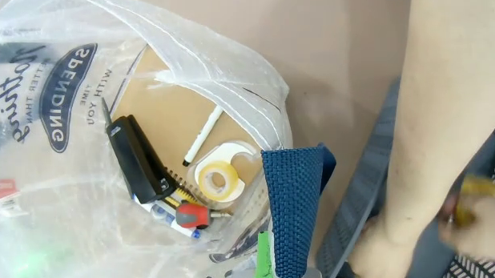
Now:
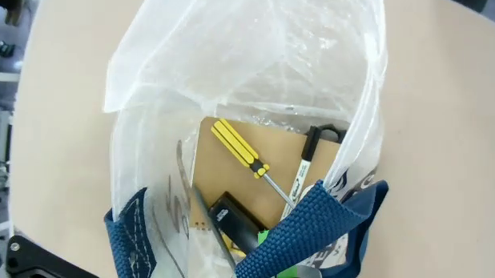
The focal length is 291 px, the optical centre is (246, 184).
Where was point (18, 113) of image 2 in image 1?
out of view
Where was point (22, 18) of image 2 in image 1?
out of view
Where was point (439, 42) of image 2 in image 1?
[368, 16]
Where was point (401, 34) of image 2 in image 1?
[329, 4]
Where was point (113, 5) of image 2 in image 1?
out of view
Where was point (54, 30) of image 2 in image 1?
out of view
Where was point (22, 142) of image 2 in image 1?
out of view
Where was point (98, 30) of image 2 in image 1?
out of view
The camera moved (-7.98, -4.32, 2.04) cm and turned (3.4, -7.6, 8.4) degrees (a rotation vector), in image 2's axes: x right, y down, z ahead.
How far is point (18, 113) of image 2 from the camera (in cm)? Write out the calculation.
Match in image 1: out of view, so can't triangulate
Estimated depth ≈ 47.2 cm
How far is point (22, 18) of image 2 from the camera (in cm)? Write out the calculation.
Match in image 1: out of view, so can't triangulate
Estimated depth ≈ 141.1 cm
